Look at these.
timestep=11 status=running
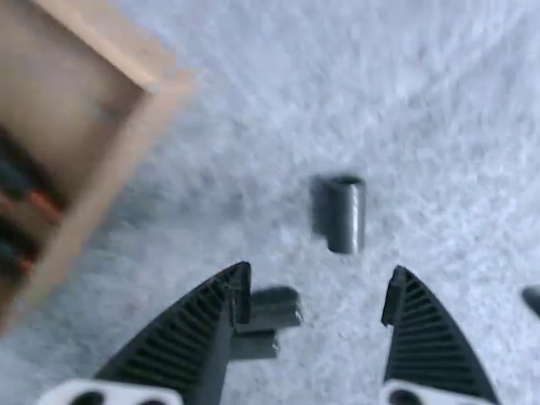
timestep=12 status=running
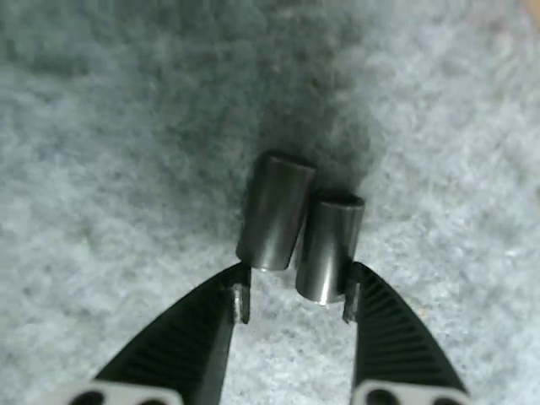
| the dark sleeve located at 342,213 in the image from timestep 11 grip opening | 1.8 cm. |
